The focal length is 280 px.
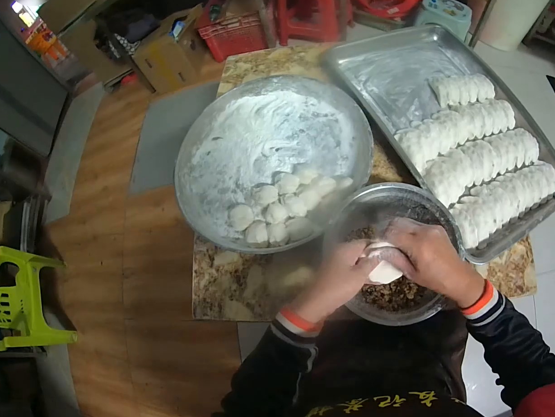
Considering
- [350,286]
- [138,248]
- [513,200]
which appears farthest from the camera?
[138,248]

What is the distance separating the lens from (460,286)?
279 mm

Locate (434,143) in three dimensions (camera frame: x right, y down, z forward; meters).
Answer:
(0.306, -0.140, 0.480)

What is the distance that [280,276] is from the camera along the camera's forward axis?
0.483 metres

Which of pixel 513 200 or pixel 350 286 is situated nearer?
pixel 350 286

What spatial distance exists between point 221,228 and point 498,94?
73.3 centimetres

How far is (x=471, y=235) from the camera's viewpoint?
1.300ft

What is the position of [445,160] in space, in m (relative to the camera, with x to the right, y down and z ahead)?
(0.321, -0.101, 0.464)

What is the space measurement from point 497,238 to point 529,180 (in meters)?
0.170

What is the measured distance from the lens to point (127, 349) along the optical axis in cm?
101.3

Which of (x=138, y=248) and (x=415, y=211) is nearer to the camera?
(x=415, y=211)

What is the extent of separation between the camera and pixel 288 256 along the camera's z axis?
494 mm

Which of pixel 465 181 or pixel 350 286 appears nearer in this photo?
pixel 350 286

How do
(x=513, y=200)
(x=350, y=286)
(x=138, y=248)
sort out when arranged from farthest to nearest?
(x=138, y=248)
(x=513, y=200)
(x=350, y=286)

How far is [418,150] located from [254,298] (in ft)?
1.355

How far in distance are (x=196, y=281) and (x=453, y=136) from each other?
1.942ft

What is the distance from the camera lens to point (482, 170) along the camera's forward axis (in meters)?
0.437

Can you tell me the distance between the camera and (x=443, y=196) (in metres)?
0.432

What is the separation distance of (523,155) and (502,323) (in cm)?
41.9

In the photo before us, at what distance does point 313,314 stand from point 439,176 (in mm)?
342

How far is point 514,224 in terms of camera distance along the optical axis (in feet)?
1.292

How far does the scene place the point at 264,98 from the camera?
2.051ft

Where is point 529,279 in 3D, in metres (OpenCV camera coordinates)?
(0.484, 0.130, 0.360)
